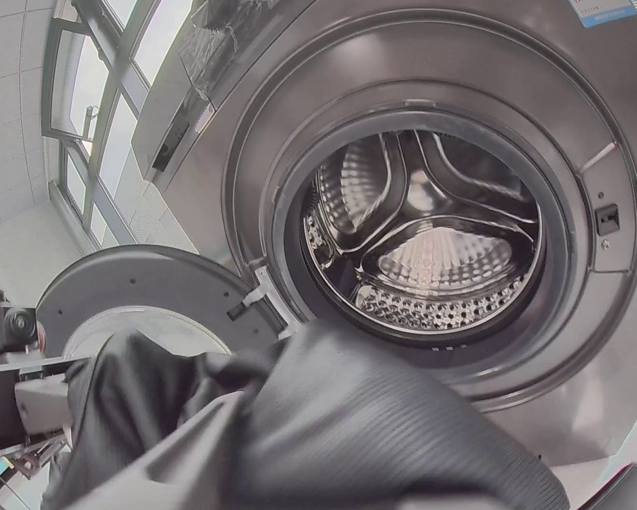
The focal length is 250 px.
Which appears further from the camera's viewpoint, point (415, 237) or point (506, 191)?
point (415, 237)

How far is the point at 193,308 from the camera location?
30.1cm

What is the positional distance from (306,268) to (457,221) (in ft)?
1.053

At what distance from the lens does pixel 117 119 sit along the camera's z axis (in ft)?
4.714

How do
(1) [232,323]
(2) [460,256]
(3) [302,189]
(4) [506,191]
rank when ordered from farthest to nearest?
(2) [460,256], (4) [506,191], (1) [232,323], (3) [302,189]

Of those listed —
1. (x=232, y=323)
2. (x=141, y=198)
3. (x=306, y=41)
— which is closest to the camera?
(x=306, y=41)

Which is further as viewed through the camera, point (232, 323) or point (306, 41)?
point (232, 323)

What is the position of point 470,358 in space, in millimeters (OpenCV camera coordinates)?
(192, 124, 275)

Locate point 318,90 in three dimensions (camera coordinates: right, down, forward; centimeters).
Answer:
(0.4, -14.3, 19.7)

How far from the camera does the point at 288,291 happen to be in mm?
339

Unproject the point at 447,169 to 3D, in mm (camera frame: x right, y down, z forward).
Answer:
(237, -155, 425)

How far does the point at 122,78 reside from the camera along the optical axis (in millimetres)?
1065

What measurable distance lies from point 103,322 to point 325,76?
1.276 ft

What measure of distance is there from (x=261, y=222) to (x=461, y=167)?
0.367 metres

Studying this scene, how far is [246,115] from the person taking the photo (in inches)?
9.09

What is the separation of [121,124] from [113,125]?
0.530ft

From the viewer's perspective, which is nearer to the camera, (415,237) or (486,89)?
(486,89)

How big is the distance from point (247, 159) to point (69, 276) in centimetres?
29.0

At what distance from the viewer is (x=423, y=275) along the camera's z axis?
1.808 ft

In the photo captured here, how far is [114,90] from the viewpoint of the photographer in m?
1.250

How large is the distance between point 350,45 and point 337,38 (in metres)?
0.011

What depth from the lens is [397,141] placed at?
1.458 feet

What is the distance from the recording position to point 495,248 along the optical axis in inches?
18.11
